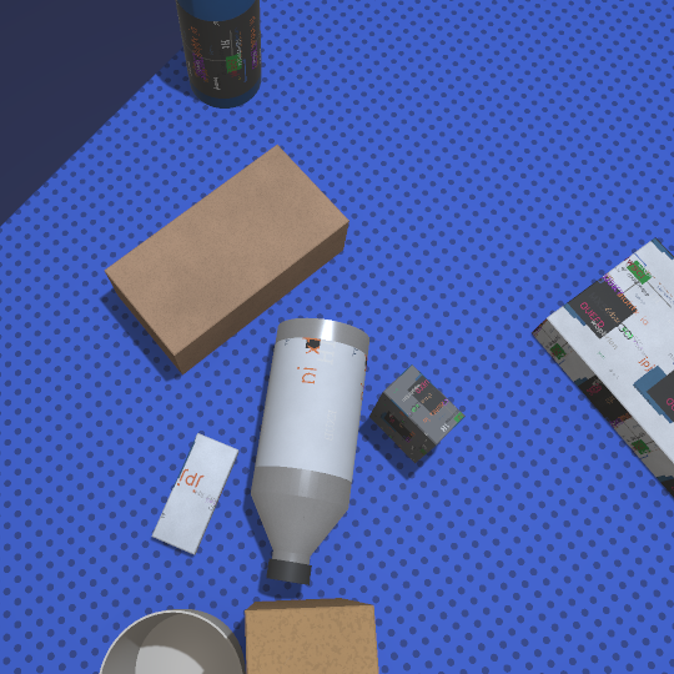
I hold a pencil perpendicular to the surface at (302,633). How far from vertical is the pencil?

0 degrees

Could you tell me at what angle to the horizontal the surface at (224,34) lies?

90 degrees

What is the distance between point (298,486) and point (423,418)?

0.095 metres

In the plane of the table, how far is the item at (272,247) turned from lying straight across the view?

41 degrees

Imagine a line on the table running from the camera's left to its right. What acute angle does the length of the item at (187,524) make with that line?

69 degrees

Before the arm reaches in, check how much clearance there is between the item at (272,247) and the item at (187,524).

0.050 metres

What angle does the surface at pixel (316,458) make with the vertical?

79 degrees

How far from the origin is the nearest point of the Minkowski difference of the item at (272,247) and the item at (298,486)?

0.026 metres

